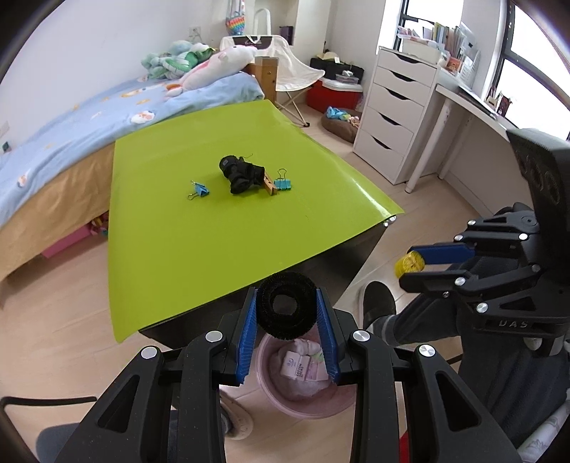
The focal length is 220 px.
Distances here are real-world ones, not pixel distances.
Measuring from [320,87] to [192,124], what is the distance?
1.433 metres

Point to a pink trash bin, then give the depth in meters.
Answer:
[306, 406], 0.376 meters

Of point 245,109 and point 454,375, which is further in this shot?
point 245,109

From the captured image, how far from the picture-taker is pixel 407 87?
0.700 m

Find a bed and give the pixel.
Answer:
(71, 128)

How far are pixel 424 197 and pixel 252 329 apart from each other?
1249 millimetres

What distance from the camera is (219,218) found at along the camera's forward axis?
290 mm

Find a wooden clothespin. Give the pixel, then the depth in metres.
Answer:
(269, 185), 0.321 metres

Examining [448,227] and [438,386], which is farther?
[448,227]

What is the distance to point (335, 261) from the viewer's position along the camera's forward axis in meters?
0.322

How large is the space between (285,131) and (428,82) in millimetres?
737

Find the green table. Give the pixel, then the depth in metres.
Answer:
(214,232), 0.275 metres

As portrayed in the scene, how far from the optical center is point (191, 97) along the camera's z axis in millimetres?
533

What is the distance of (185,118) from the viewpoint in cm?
50.6

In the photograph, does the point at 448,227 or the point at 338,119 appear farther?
the point at 338,119

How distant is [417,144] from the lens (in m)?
0.851

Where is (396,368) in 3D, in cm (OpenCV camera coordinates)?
(4.0, 4.6, 6.3)

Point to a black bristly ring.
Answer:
(287,305)

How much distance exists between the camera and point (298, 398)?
0.429 meters

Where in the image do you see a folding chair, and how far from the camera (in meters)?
(289, 68), 1.192 meters

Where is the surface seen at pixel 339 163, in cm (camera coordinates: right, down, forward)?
(10.5, -15.7, 41.6)

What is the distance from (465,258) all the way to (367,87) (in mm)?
1876

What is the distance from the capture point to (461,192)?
1134 millimetres
